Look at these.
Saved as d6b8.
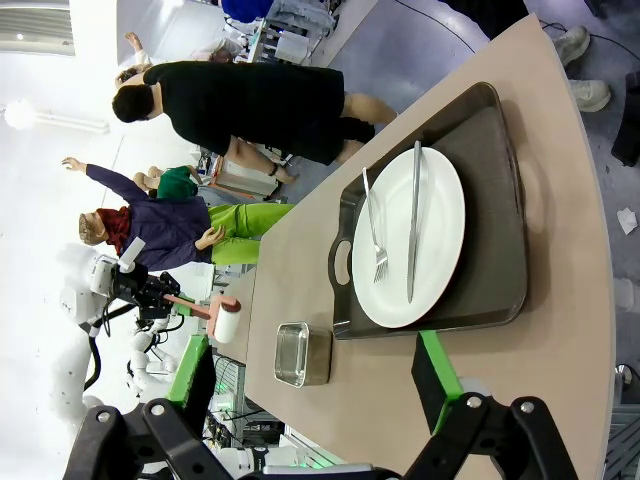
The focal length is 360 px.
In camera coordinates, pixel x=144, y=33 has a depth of 134 in.
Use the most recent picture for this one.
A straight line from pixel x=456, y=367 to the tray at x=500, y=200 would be 8 in long.
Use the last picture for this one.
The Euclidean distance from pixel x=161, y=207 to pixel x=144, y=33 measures 114 in.
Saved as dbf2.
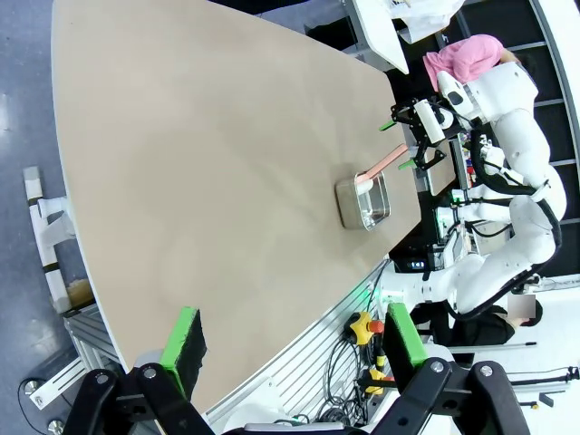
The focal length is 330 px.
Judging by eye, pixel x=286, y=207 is 22 in from the camera.
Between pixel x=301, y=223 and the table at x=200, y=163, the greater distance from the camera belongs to pixel x=301, y=223.
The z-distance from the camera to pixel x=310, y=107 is 26 in.
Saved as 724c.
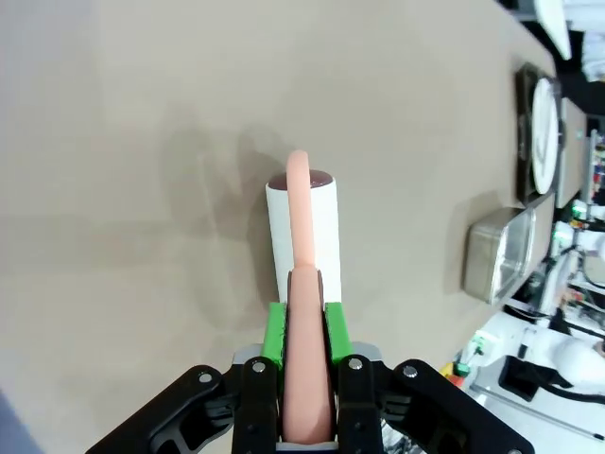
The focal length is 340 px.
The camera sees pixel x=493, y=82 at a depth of 17 in.
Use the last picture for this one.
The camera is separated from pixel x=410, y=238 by 14 in.
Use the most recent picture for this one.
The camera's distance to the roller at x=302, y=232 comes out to 7 in.
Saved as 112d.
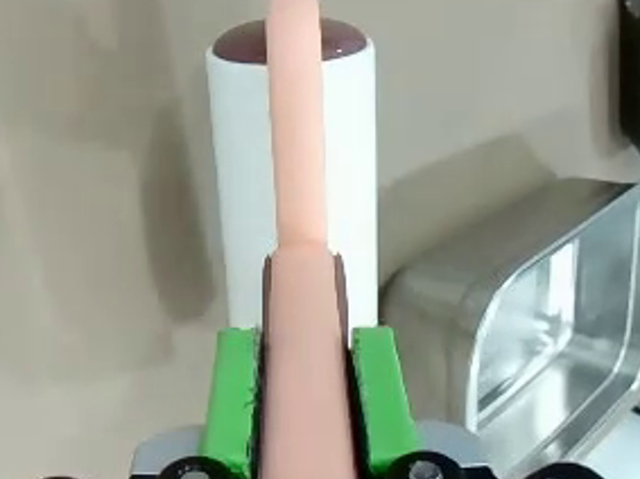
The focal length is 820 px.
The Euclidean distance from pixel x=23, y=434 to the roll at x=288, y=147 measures 5 in.
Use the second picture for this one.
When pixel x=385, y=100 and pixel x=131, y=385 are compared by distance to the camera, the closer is pixel x=131, y=385.
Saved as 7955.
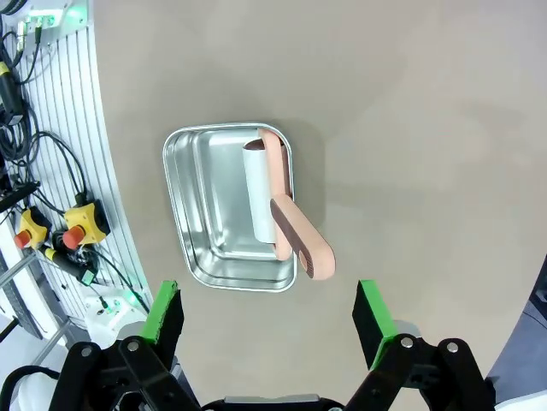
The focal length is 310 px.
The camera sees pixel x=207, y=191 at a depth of 14 in.
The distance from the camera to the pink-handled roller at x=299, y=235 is 8 in.
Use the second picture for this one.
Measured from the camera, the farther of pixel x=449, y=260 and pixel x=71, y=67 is pixel x=449, y=260.
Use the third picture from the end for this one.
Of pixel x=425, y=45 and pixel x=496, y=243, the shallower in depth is pixel x=425, y=45.
